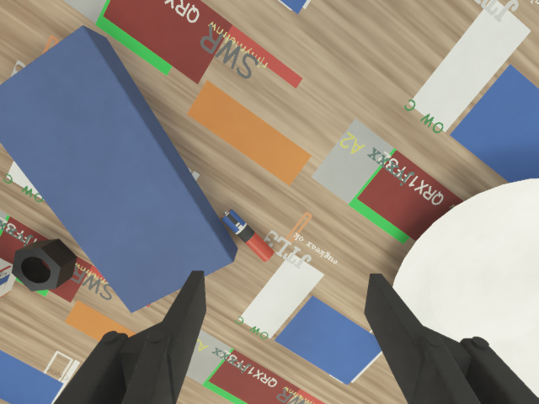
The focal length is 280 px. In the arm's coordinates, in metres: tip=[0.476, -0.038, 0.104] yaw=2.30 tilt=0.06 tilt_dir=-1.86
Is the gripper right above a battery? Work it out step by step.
Battery: pixel (248, 235)
Where the gripper would land: (283, 240)
Error right in the picture: about -0.025 m
Error up in the picture: about 0.008 m
Picture right, in the arm's axes = (cos(yaw), sin(yaw)) = (cos(2.30), sin(2.30)) = (-0.666, 0.746)
Picture up, in the arm's axes = (-sin(yaw), cos(yaw)) = (-0.746, -0.666)
Move = error right * picture right + error up * picture up = -0.025 * (-0.666, 0.746) + 0.008 * (-0.746, -0.666) = (0.011, -0.024) m
New position = tip + move = (0.476, -0.038) + (0.011, -0.024) = (0.487, -0.062) m
Length of the move = sqrt(0.011^2 + (-0.024)^2) = 0.026 m
Lined up (within 0.02 m)? 0.026 >= 0.02, so no
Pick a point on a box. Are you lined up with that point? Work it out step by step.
Box: pixel (110, 170)
Where the gripper would land: (283, 240)
Error right in the picture: about -0.108 m
Error up in the picture: about 0.052 m
Picture right, in the arm's axes = (cos(yaw), sin(yaw)) = (cos(2.30), sin(2.30)) = (-0.666, 0.746)
Picture up, in the arm's axes = (-sin(yaw), cos(yaw)) = (-0.746, -0.666)
Move = error right * picture right + error up * picture up = -0.108 * (-0.666, 0.746) + 0.052 * (-0.746, -0.666) = (0.033, -0.115) m
New position = tip + move = (0.476, -0.038) + (0.033, -0.115) = (0.509, -0.153) m
Length of the move = sqrt(0.033^2 + (-0.115)^2) = 0.120 m
Lined up (within 0.02 m)? 0.120 >= 0.02, so no
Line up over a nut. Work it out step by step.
Nut: pixel (36, 268)
Where the gripper would land: (283, 240)
Error right in the picture: about -0.183 m
Error up in the picture: about -0.025 m
Picture right, in the arm's axes = (cos(yaw), sin(yaw)) = (cos(2.30), sin(2.30)) = (-0.666, 0.746)
Picture up, in the arm's axes = (-sin(yaw), cos(yaw)) = (-0.746, -0.666)
Move = error right * picture right + error up * picture up = -0.183 * (-0.666, 0.746) + (-0.025) * (-0.746, -0.666) = (0.141, -0.120) m
New position = tip + move = (0.476, -0.038) + (0.141, -0.120) = (0.617, -0.158) m
Length of the move = sqrt(0.141^2 + (-0.120)^2) = 0.185 m
Already lined up (within 0.02 m)? 0.185 >= 0.02, so no
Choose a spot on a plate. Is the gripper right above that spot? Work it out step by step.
Plate: pixel (482, 275)
Where the gripper would land: (283, 240)
Error right in the picture: about 0.144 m
Error up in the picture: about -0.021 m
Picture right, in the arm's axes = (cos(yaw), sin(yaw)) = (cos(2.30), sin(2.30)) = (-0.666, 0.746)
Picture up, in the arm's axes = (-sin(yaw), cos(yaw)) = (-0.746, -0.666)
Move = error right * picture right + error up * picture up = 0.144 * (-0.666, 0.746) + (-0.021) * (-0.746, -0.666) = (-0.080, 0.121) m
New position = tip + move = (0.476, -0.038) + (-0.080, 0.121) = (0.396, 0.083) m
Length of the move = sqrt((-0.080)^2 + 0.121^2) = 0.145 m
Lined up (within 0.02 m)? 0.145 >= 0.02, so no
